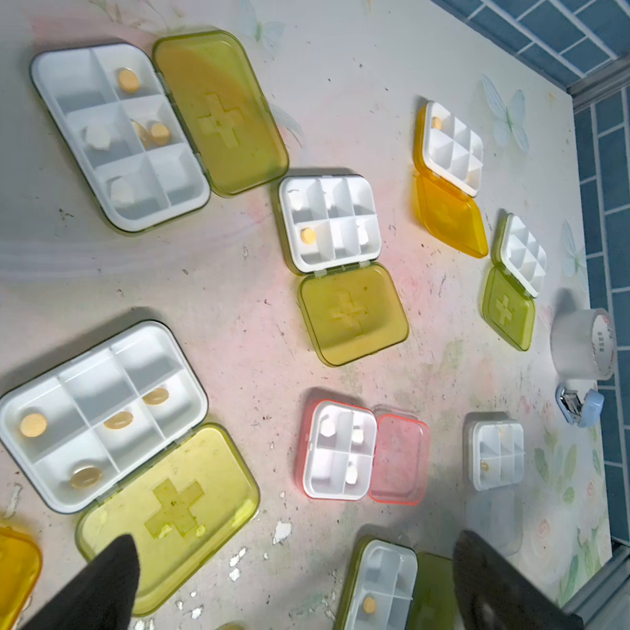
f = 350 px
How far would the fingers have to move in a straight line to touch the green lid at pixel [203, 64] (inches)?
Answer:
11.0
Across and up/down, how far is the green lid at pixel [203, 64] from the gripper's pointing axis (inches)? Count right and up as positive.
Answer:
(-2.5, 5.4)
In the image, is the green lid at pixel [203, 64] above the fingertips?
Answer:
yes
